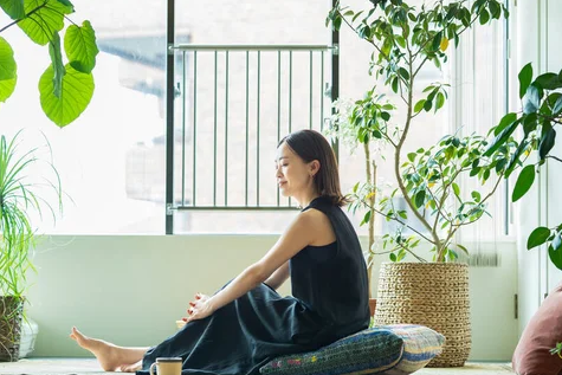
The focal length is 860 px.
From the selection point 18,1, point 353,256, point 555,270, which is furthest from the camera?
point 555,270

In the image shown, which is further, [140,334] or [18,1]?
[140,334]

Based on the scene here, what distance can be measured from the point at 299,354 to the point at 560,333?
3.15ft

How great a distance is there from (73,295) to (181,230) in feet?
2.20

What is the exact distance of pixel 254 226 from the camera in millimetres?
4751

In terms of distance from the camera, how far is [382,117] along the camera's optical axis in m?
3.97

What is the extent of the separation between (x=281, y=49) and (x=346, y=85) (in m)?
0.41

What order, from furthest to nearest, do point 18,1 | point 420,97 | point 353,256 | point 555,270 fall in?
point 420,97 → point 555,270 → point 353,256 → point 18,1

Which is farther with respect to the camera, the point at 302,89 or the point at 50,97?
the point at 302,89

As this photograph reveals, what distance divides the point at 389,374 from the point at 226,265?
1594 mm

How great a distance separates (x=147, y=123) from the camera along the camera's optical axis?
4763mm

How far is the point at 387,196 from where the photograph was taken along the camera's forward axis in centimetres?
442

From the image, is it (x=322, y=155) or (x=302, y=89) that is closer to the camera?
(x=322, y=155)

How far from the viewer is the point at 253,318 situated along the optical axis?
3.24 m

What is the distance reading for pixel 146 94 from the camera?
478 centimetres

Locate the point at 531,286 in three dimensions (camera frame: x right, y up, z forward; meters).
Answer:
(1.25, -0.50, 4.28)

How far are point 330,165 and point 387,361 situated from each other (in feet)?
2.61

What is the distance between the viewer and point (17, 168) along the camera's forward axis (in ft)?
13.9

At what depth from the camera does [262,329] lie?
3218 millimetres

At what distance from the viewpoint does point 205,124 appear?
4.79m

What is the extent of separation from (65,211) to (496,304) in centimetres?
237

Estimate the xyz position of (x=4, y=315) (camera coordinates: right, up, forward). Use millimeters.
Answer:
(-1267, -585, 3918)

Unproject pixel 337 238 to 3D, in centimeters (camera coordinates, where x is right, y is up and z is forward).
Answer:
(21, -19, 320)
